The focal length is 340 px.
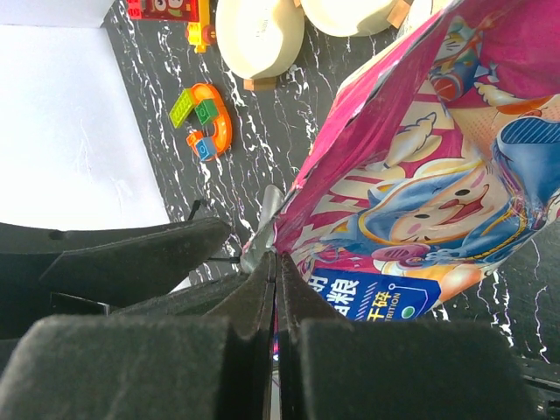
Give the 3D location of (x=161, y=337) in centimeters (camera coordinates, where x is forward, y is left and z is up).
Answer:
(3.2, 1.1, -1.2)

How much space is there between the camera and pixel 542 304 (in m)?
0.342

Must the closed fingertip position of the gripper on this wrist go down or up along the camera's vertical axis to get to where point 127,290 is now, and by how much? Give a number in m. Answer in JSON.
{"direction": "down", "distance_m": 0.020}

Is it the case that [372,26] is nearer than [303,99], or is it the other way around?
[372,26]

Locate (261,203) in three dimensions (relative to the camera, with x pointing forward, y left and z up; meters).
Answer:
(0.605, 0.034, 0.018)

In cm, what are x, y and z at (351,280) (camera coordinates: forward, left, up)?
(24.3, -5.0, -4.7)

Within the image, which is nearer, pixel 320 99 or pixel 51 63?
pixel 320 99

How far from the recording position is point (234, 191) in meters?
0.650

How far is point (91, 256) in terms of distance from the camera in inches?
6.17

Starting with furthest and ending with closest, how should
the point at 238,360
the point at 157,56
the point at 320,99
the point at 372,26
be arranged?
the point at 157,56 → the point at 320,99 → the point at 372,26 → the point at 238,360

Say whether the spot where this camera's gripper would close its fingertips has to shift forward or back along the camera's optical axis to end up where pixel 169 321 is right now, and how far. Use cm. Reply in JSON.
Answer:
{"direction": "back", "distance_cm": 11.6}

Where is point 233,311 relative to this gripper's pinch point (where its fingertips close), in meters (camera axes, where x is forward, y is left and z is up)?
(-0.067, 0.010, -0.004)

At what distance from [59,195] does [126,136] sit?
21.7 centimetres

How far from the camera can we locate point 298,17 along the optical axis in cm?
40.3

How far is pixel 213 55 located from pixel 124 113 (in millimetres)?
421

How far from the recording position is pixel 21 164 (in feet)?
2.390

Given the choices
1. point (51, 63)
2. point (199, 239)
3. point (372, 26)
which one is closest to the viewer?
point (199, 239)

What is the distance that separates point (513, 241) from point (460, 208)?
0.064 metres

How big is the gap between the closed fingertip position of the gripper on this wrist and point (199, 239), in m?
0.049

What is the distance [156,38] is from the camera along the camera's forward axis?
67.6 centimetres

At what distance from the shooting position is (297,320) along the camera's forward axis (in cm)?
7.6

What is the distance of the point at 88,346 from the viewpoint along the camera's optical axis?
0.032 metres

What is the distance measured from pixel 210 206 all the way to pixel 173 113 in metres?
0.199

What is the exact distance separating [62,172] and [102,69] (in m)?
0.284

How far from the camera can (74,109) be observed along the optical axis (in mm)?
804

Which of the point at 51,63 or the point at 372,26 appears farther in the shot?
the point at 51,63

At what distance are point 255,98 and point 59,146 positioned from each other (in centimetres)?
52.6
